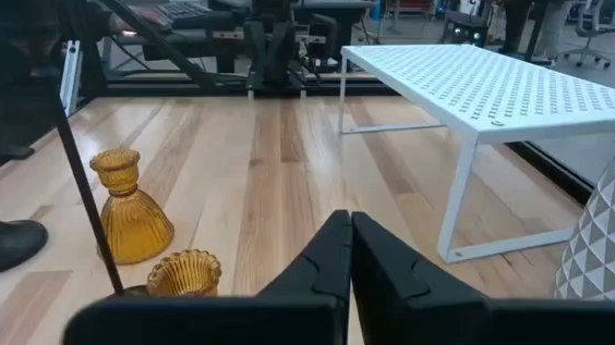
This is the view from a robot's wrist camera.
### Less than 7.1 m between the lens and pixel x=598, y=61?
Yes.

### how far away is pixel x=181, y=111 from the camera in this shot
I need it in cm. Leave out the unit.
65.7

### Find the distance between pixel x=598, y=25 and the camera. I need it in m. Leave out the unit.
4.252

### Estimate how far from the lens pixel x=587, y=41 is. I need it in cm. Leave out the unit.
435.3

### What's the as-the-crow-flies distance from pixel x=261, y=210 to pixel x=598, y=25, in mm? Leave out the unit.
5657

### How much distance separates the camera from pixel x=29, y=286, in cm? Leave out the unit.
29.9

